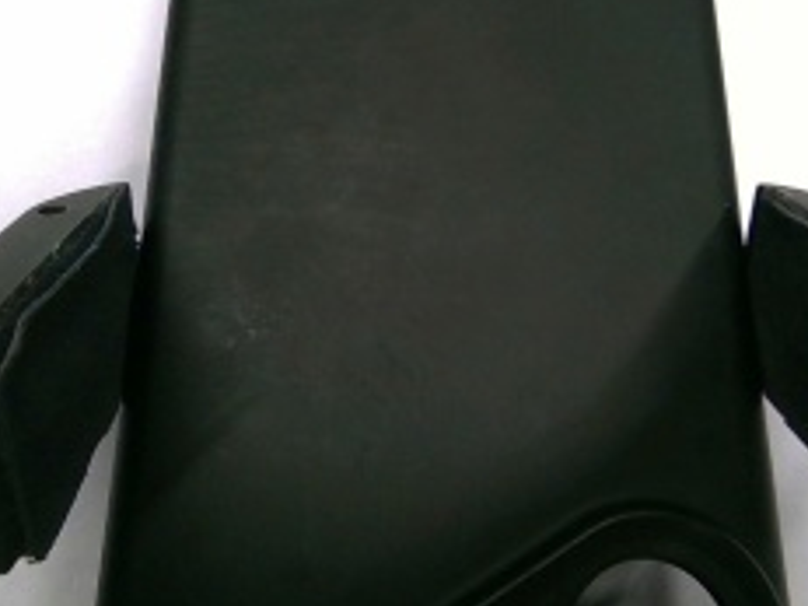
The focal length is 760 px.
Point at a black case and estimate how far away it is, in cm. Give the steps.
Pixel: (445, 397)
Opposite edges: (145, 229), (736, 229)
Size in pixels = 736 - 145 = 591 px
True size ≈ 7.0 cm
Depth = focal length × true size / size in pixels = 760 × 7.0 / 591 = 9.0 cm
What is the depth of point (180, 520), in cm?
7.9
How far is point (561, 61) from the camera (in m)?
0.096
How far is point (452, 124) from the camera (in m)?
0.093
